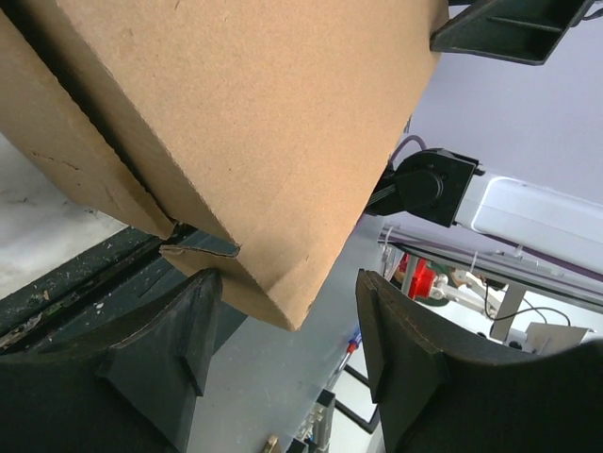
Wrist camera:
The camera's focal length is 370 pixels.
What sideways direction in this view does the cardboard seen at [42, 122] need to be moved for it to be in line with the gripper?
right
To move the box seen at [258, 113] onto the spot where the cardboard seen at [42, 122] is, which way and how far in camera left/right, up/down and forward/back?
left 0.058 meters, then down 0.007 meters, then back 0.017 meters
